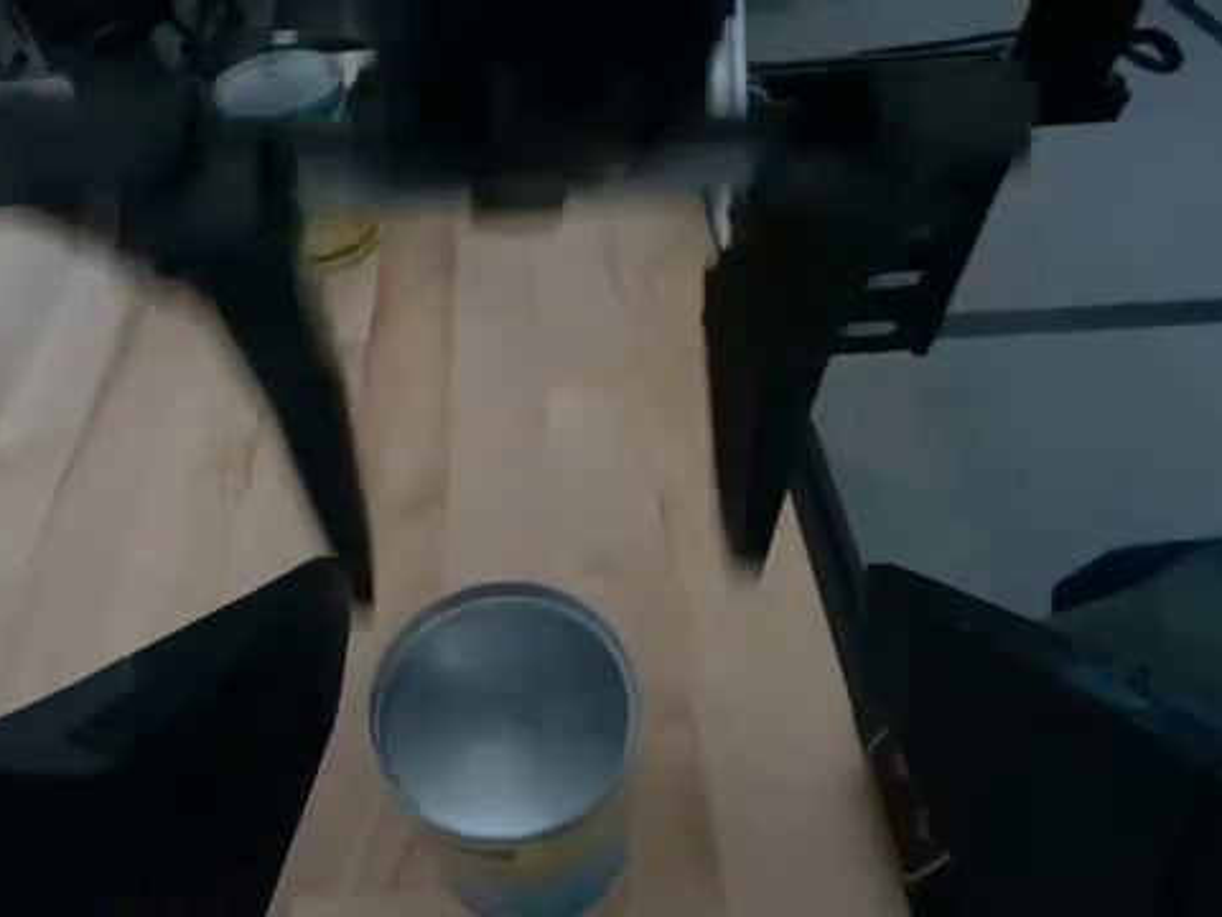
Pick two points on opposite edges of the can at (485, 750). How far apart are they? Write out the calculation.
Actual size ≈ 6.4 cm
Edges: (375, 750), (632, 750)
Size in pixels = 632 − 375 = 257 px
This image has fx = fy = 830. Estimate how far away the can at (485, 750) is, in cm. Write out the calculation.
Depth = focal length × actual size ÷ size in pixels = 830 × 6.4 ÷ 257 = 20.7 cm
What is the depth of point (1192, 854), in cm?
6.0
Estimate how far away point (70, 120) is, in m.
0.128
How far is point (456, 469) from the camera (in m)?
0.387
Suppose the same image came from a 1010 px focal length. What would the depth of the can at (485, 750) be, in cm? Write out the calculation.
Depth = focal length × actual size ÷ size in pixels = 1010 × 6.4 ÷ 257 = 25.2 cm
